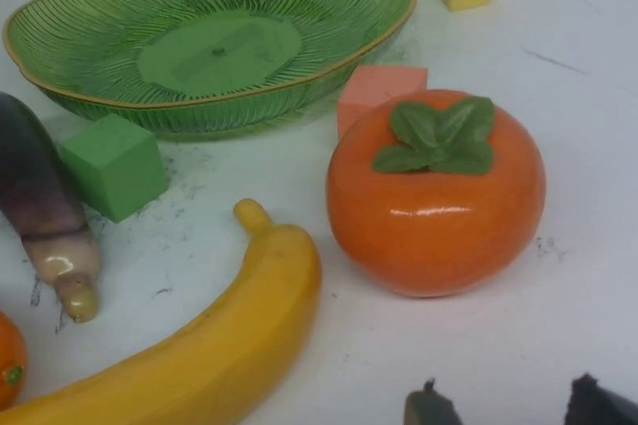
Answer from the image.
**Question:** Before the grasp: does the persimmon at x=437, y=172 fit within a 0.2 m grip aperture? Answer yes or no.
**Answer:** Yes

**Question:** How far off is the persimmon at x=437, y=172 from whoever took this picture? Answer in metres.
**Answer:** Around 0.261 m.

